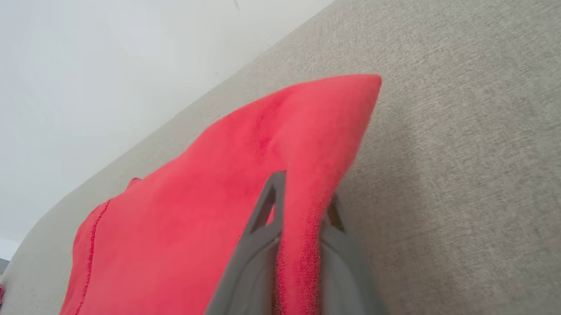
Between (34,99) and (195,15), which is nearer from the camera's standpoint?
(195,15)

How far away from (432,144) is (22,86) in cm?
72.9

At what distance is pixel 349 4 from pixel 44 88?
0.62 m

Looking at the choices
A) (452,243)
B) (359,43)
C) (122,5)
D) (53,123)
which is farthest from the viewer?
(53,123)

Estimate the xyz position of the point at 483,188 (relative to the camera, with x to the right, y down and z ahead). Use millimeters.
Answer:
(69, 11, 112)

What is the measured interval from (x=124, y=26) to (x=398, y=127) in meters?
0.53

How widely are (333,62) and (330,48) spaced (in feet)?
0.05

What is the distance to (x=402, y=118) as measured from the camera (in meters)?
0.14

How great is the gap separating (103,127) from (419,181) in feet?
2.38

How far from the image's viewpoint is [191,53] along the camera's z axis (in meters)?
0.58

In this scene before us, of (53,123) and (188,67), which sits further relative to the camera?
(53,123)

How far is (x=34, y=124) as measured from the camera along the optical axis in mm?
708

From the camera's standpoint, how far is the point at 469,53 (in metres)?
0.14

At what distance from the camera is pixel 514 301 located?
3.71 inches

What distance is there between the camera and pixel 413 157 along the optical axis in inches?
5.22

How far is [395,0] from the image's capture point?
0.617 feet

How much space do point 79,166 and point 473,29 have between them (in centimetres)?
85.6

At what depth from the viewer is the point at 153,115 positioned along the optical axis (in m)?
0.70

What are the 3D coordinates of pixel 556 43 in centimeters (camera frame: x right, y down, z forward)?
(10.5, -4.3, 12.0)

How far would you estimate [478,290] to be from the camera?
3.96 inches

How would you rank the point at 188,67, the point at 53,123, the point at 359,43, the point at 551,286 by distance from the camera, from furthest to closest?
the point at 53,123
the point at 188,67
the point at 359,43
the point at 551,286

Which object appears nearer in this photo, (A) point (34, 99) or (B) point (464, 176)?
(B) point (464, 176)

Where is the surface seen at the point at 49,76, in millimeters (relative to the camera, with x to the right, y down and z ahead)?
(-398, -141, 613)
